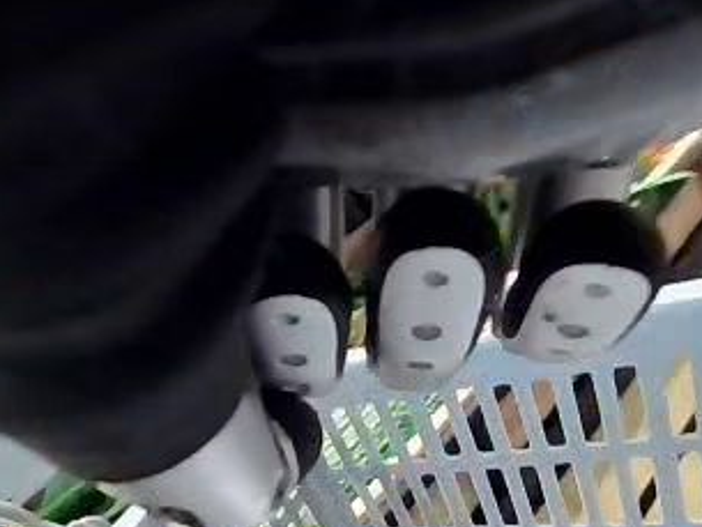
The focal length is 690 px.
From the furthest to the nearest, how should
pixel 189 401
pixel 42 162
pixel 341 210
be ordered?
pixel 341 210 → pixel 189 401 → pixel 42 162

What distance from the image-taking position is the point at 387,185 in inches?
3.02

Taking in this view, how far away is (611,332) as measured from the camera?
10.6 centimetres

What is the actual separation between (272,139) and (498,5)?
2.2 cm

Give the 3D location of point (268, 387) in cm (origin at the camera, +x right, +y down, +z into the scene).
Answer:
(-1.2, 1.8, 10.2)

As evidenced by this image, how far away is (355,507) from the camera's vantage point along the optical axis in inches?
14.21

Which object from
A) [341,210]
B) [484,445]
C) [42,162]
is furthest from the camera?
[484,445]

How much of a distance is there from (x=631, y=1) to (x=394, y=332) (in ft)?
0.167

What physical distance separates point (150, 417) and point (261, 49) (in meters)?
0.038

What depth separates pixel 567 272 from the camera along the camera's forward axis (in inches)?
3.86

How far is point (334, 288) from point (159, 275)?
0.111 feet

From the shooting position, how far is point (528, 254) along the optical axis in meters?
0.101

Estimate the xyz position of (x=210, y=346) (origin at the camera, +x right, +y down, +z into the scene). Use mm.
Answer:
(-15, 9, 73)

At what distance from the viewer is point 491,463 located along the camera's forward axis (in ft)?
1.044

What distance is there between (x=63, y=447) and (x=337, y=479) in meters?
0.293

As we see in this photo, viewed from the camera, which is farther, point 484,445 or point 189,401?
point 484,445

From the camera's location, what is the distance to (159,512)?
95 mm

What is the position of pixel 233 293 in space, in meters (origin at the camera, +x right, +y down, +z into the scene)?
(-0.012, 0.003, 0.073)

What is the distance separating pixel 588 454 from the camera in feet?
0.966

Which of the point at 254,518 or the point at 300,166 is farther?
the point at 254,518

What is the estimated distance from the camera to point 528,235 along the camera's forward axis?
0.339 feet

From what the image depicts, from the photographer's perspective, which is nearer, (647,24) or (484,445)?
(647,24)

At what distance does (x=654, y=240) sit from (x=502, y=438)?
0.226m
